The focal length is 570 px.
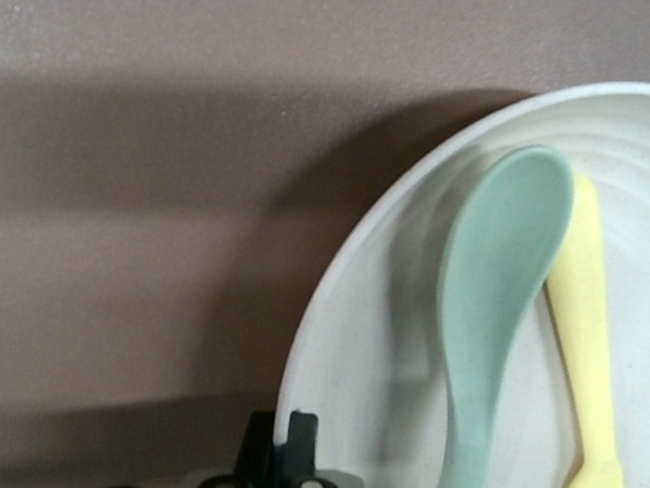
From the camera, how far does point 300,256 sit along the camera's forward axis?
16.1 cm

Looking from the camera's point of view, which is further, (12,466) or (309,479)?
(12,466)

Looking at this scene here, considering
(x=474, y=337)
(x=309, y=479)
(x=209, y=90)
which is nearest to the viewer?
(x=309, y=479)

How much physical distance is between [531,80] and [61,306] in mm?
147

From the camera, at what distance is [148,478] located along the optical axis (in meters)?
0.16

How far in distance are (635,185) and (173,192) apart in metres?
0.14

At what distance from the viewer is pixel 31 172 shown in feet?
0.43

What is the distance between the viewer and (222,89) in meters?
0.14

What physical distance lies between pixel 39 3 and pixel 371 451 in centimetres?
14.8

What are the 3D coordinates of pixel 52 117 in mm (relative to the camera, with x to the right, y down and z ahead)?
(-63, -29, 131)

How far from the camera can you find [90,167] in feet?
0.45

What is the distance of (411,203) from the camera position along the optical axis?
0.16 meters

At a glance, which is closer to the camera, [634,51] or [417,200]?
[417,200]

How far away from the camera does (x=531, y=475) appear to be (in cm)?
20.2

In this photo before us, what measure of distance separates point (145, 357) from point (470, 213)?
3.78 inches

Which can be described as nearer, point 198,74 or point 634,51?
point 198,74

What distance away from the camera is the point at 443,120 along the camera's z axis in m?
0.17

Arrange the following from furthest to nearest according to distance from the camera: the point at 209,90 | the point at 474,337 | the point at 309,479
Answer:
1. the point at 474,337
2. the point at 209,90
3. the point at 309,479

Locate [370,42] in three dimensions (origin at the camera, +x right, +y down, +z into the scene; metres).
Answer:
(0.012, -0.054, 0.153)

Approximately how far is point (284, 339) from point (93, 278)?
0.06 m

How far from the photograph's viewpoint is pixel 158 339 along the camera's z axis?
15.2 cm

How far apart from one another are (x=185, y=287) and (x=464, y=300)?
0.08m

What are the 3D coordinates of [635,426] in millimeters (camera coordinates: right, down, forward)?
(115, 68, 211)
